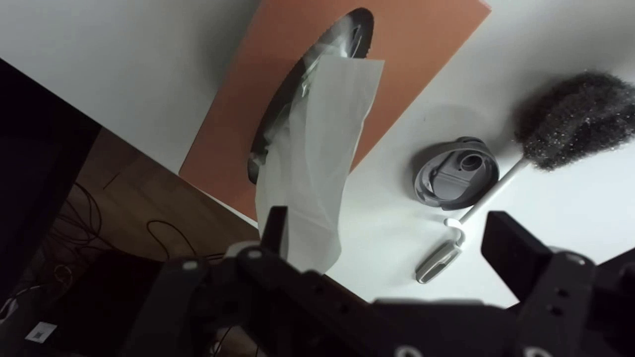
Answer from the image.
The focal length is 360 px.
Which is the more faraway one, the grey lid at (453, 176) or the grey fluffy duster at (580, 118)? The grey lid.
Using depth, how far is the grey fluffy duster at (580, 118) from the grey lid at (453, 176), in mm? 121 millimetres.
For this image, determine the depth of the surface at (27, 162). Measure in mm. 489 millimetres.
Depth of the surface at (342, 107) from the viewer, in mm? 185 millimetres.
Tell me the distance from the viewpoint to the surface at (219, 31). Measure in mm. 362 millimetres.
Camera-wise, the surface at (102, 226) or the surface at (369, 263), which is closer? The surface at (369, 263).
